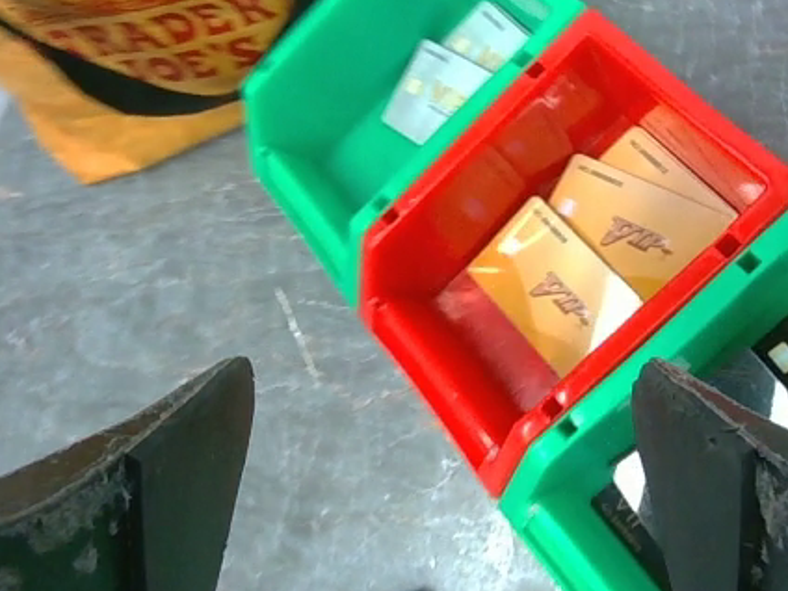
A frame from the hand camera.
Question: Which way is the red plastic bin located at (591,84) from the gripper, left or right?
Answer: right

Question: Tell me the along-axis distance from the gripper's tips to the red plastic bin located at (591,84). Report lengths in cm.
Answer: 20.1cm

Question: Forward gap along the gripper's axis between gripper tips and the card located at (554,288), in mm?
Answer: 149mm

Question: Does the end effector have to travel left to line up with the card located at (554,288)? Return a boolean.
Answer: false

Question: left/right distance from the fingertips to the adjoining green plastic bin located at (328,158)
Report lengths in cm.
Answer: left by 6.9cm

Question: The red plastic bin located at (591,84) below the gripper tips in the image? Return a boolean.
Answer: false

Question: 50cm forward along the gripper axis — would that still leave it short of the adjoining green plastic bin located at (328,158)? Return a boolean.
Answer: false

